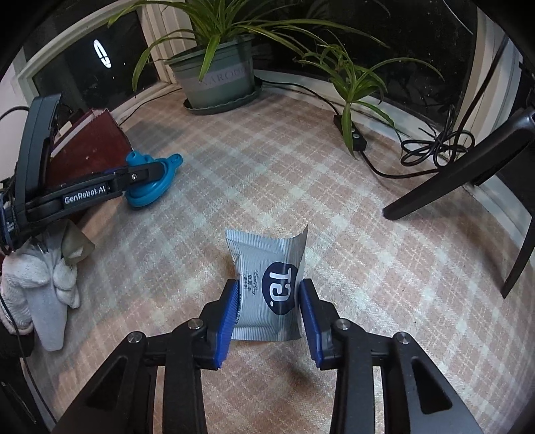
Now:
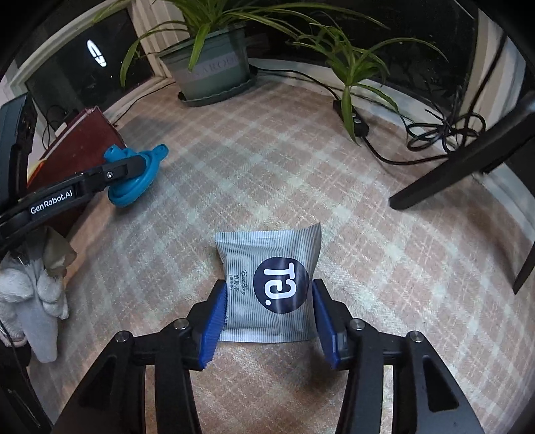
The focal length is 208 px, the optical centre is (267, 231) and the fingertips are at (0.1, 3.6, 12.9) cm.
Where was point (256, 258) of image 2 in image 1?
[265, 261]
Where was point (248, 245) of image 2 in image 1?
[259, 248]
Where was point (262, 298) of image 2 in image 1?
[267, 299]
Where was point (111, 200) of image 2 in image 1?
[128, 200]
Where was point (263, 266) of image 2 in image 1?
[269, 269]
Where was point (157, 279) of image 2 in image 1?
[165, 279]
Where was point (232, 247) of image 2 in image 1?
[246, 248]
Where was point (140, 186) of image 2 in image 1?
[158, 190]
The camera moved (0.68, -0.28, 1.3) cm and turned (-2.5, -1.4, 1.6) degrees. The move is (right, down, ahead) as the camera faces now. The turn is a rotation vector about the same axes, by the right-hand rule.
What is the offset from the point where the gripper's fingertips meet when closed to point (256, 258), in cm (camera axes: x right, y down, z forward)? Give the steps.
Same point in image 1: (265, 261)
Lens distortion: too large to triangulate
Depth: about 12.8 cm
Right of the camera = (x - centre x) * depth / focal length = (256 - 267) * 12.8 / 208 = -0.7 cm
Down from the camera = (y - centre y) * depth / focal length = (258 - 231) * 12.8 / 208 = 1.7 cm
From the fingertips = (right, down, depth) - fingertips = (-0.7, 1.7, 12.8) - (0.1, 3.6, 12.9) = (-0.8, -1.9, -0.1) cm
Between the fingers? no
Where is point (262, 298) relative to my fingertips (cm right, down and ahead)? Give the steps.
Same point in image 1: (267, 299)
Lens distortion: small
Corrected for the turn = (267, 299) rotated by (2.5, 1.4, -1.6) degrees = (274, 289)
Shift in x = 274 - 262 = 12 px
Pixels from centre = 274 - 267 = 7 px
Depth = (focal length * move right - pixels from centre * move ahead) / shift = (208 * 0.68 - 7 * 1.3) / 12 = (141.44 - 9.1) / 12 = 132.34 / 12 = 11.0 cm
Right of the camera: about -0.3 cm
Down from the camera: about 3.7 cm
From the fingertips = (right, down, depth) - fingertips = (-0.3, 3.7, 11.0) - (0.1, 3.6, 12.9) = (-0.4, 0.1, -1.9) cm
Between the fingers? yes
